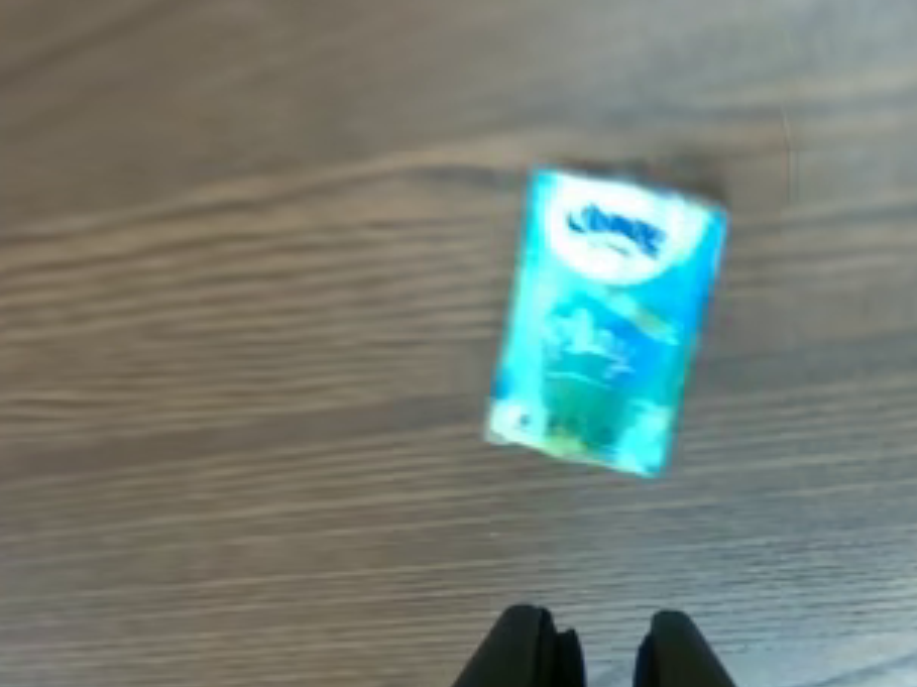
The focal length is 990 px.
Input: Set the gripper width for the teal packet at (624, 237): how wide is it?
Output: I'd say 0.048m.
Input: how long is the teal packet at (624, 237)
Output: About 0.074m, I think.
